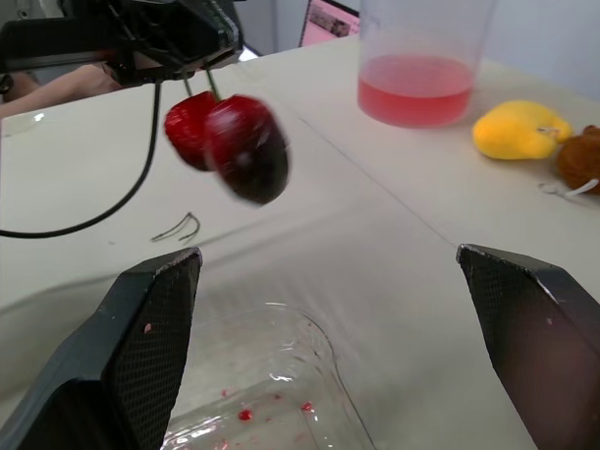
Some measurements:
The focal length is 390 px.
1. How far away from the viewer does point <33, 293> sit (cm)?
About 32.2 cm.
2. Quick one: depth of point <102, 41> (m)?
It's 0.149 m away.
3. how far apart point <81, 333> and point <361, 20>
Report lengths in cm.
Best guess: 54.5 cm.
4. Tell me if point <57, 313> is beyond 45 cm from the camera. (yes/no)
No.
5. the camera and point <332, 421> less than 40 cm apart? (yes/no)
Yes.
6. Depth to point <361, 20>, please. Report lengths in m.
Its depth is about 0.508 m.
